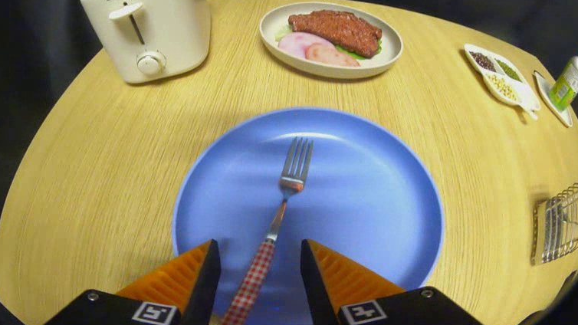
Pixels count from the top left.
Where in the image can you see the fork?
<270, 238>

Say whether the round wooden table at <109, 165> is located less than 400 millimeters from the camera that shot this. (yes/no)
yes

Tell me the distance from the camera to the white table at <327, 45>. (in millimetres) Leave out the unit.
not in frame

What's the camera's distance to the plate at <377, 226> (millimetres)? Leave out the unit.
194

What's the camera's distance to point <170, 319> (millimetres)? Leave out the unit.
62

